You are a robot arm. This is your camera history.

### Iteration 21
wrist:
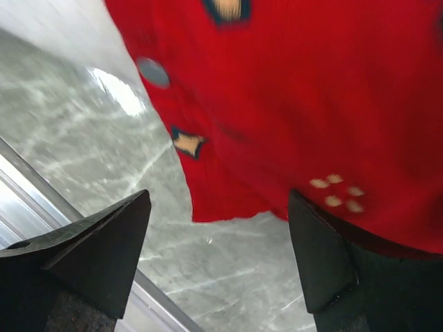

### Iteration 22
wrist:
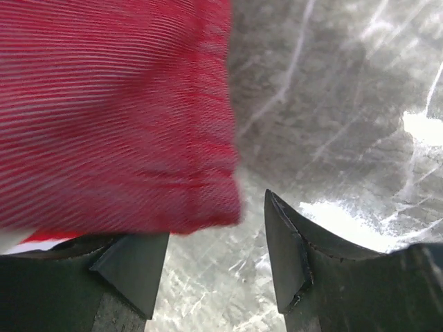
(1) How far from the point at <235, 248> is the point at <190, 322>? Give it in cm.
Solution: 14.0 cm.
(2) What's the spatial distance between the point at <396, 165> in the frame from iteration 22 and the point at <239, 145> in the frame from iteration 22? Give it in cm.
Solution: 14.8 cm.
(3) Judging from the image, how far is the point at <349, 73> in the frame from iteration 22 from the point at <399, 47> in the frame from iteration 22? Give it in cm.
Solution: 3.5 cm.
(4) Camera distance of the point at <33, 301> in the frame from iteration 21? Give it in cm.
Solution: 6.3 cm.
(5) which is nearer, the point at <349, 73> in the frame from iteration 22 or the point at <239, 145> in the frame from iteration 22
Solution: The point at <349, 73> in the frame from iteration 22.
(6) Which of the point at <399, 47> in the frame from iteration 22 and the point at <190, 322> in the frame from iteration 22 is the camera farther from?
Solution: The point at <190, 322> in the frame from iteration 22.
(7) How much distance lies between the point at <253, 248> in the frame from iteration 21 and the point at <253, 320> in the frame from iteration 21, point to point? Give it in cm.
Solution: 8.9 cm.
